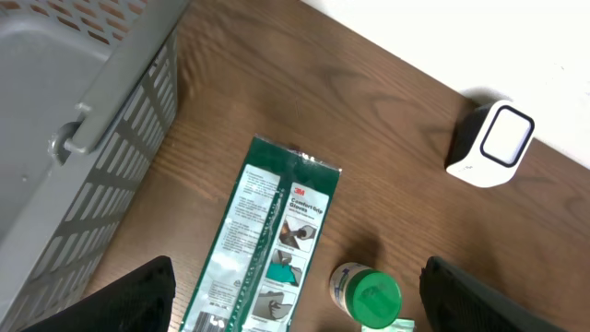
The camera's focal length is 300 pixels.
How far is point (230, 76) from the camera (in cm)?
44.4
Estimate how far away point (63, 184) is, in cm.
15.3
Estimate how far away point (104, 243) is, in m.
0.315
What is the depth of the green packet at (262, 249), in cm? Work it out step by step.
Real size ≈ 13.6 cm
Edges: (217, 232), (309, 268)
Size in pixels = sqrt((309 - 217)^2 + (268 - 232)^2) = 99 px
Distance = focal length * real size / size in pixels = 300 * 13.6 / 99 = 41.2 cm
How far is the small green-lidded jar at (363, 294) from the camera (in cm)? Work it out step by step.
Real size ≈ 9.5 cm
Edges: (330, 281), (399, 309)
Size in pixels = sqrt((399 - 330)^2 + (309 - 281)^2) = 74 px
Distance = focal length * real size / size in pixels = 300 * 9.5 / 74 = 38.5 cm
